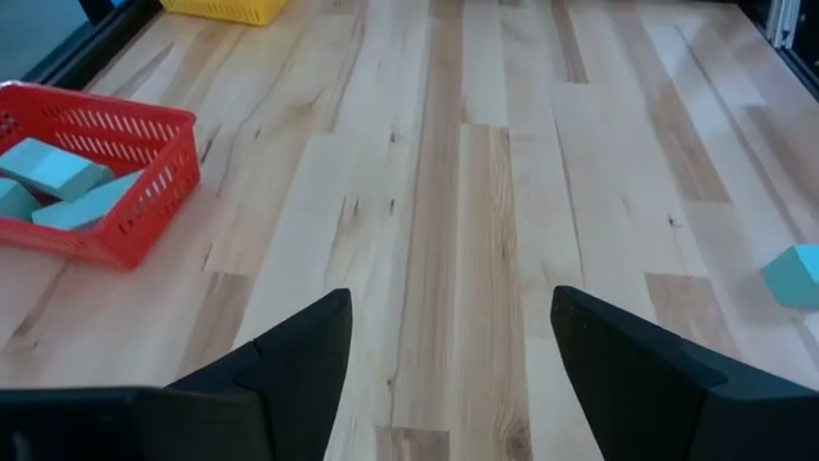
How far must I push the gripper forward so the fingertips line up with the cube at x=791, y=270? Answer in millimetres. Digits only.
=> 150
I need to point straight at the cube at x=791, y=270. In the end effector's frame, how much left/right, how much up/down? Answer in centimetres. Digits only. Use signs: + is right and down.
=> +23.7, +5.9
